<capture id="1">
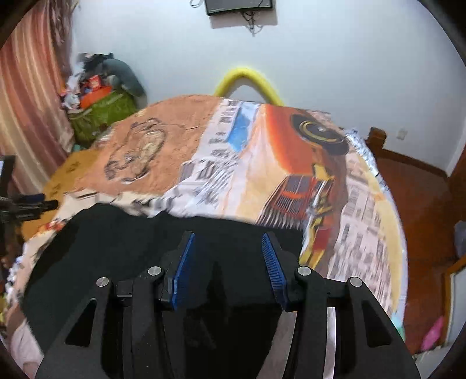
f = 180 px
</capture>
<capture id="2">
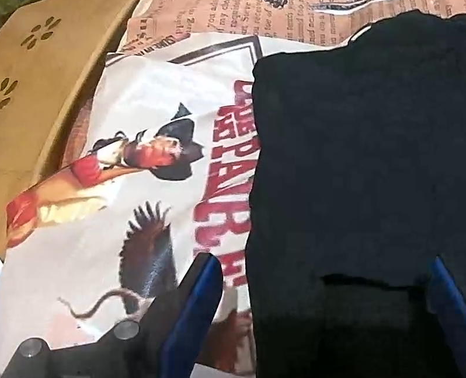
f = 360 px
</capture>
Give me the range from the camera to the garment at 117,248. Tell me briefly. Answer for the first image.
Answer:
About 0.207 m from the camera.
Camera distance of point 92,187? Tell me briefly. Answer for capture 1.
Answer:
0.399 m from the camera.
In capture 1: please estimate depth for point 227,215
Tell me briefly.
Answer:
Depth: 0.213 m.
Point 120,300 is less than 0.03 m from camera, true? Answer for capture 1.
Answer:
Nope.
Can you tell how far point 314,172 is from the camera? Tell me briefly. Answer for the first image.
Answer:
Roughly 0.299 m from the viewpoint.
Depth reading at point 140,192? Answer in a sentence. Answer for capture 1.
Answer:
The camera is 0.328 m from point 140,192.
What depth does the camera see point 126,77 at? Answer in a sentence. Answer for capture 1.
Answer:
The depth is 1.046 m.
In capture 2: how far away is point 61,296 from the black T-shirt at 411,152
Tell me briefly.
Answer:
Approximately 0.200 m.
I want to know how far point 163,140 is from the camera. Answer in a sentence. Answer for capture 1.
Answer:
I'd say 0.420 m.
